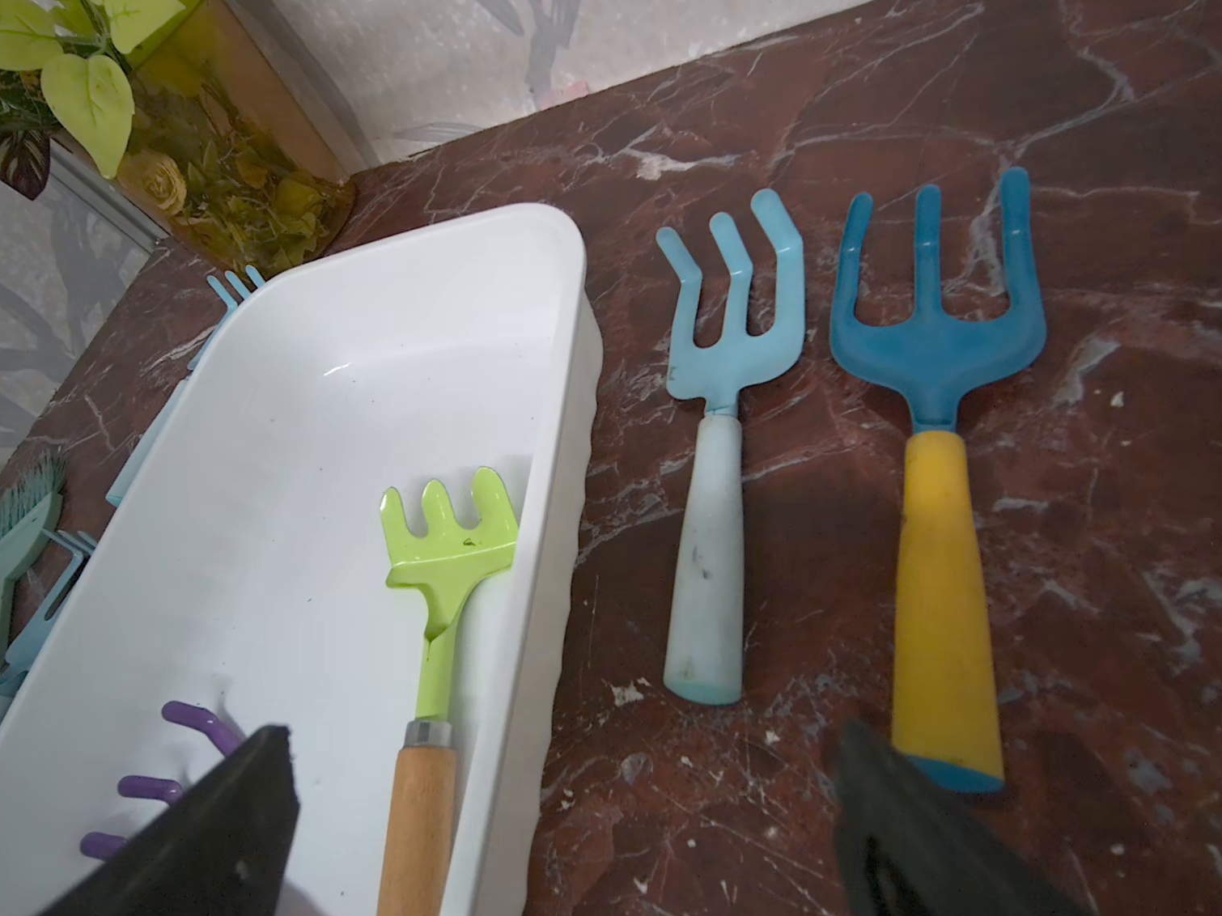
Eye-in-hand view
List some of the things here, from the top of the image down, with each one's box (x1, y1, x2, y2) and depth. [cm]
- light blue garden fork: [656, 189, 805, 705]; 18.0 cm
- purple garden fork: [79, 701, 244, 861]; 25.5 cm

